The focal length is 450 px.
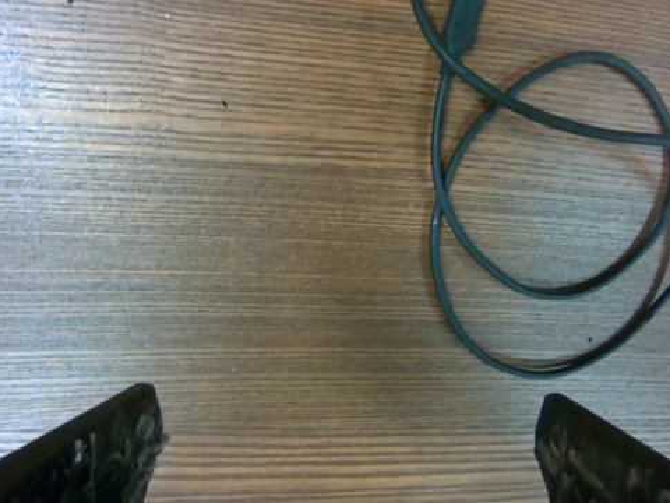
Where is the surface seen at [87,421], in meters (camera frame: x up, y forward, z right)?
(-0.028, 0.076, -0.041)

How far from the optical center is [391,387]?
0.211 meters

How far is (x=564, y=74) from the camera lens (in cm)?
18.6

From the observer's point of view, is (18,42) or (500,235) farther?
(500,235)

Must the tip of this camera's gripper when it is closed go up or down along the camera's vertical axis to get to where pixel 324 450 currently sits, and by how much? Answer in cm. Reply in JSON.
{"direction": "down", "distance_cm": 6.1}

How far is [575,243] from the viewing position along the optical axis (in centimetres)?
20.4

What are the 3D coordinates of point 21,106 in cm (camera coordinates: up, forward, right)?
(5.2, 16.8, -11.3)

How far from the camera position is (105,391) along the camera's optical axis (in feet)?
0.644

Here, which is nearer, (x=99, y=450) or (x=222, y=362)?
(x=99, y=450)

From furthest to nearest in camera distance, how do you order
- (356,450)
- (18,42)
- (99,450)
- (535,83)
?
(356,450) > (535,83) > (18,42) > (99,450)

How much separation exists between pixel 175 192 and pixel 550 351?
0.187 m

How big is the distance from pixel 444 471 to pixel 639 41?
0.218 m

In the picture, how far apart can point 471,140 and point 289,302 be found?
103mm

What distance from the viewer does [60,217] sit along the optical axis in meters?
0.178

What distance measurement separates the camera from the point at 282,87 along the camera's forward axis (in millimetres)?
176

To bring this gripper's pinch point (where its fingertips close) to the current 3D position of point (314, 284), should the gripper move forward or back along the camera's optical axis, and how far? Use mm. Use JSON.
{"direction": "forward", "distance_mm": 100}

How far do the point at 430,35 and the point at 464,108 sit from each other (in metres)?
0.031

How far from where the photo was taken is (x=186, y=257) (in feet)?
0.613

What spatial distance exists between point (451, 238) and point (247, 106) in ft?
0.330

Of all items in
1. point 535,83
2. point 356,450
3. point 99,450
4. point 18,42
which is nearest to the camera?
point 99,450

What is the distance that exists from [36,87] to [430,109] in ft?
0.483

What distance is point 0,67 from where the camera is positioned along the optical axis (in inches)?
6.47

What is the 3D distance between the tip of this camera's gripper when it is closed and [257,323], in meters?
0.108

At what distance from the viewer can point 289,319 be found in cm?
19.8

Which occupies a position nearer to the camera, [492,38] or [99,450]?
[99,450]

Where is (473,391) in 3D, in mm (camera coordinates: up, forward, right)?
(-68, 217, 68)

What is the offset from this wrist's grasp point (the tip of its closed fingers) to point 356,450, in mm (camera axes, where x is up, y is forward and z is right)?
(-62, 122, 7)
